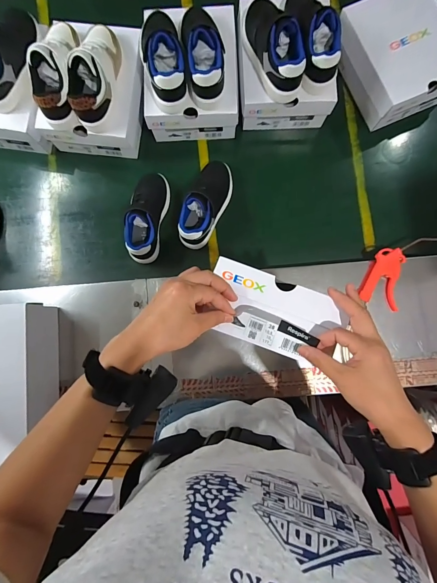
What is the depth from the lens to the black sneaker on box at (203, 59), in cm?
55.2
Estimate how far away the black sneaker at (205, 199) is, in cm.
61.8
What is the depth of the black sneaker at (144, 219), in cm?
61.8
